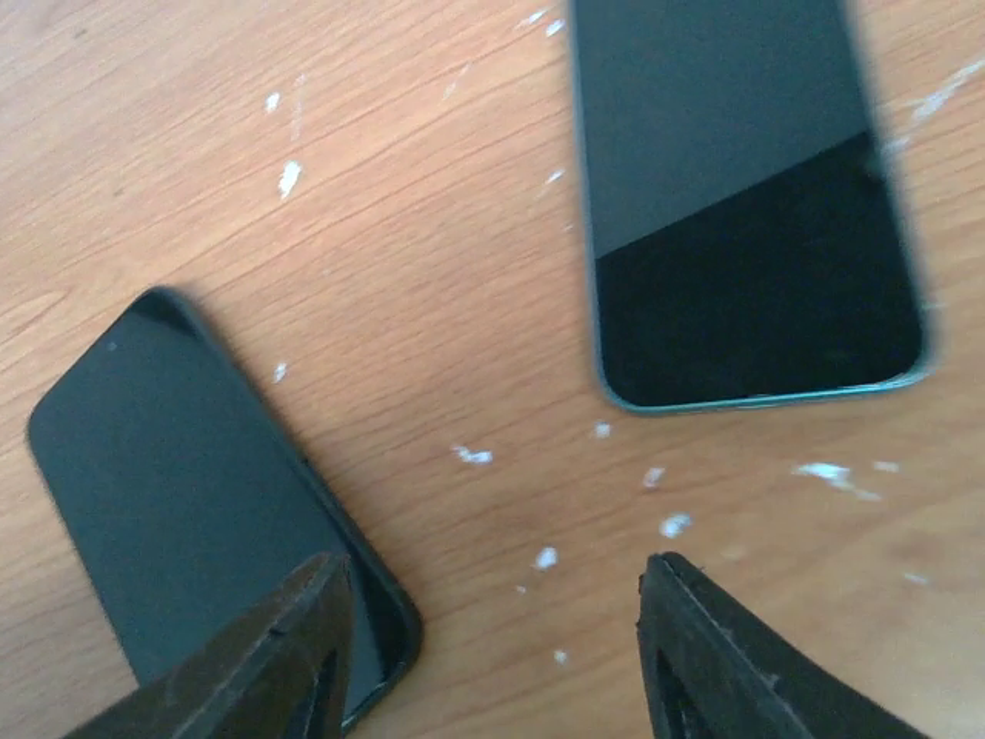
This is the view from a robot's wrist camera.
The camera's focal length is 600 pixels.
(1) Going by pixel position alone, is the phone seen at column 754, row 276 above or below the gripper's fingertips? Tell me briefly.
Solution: The phone seen at column 754, row 276 appears above the gripper's fingertips in the photo.
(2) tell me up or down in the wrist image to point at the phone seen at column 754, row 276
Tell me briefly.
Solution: Needs to go up.
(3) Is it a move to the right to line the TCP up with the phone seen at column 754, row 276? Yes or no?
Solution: yes
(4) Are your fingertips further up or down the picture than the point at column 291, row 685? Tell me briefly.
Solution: The fingertips are further up in the picture.
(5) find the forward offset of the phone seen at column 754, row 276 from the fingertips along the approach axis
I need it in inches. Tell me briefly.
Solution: 2.5 inches or so.
